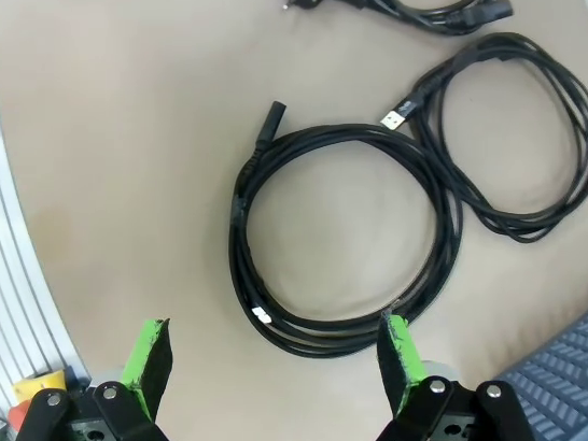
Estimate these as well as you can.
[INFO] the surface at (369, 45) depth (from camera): 28.5 cm
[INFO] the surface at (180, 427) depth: 28.4 cm
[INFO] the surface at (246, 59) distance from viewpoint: 28.5 cm
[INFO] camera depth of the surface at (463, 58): 26.8 cm
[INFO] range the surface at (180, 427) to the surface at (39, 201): 22.6 cm
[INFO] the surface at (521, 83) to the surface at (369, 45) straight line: 14.0 cm
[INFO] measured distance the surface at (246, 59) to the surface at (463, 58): 17.1 cm
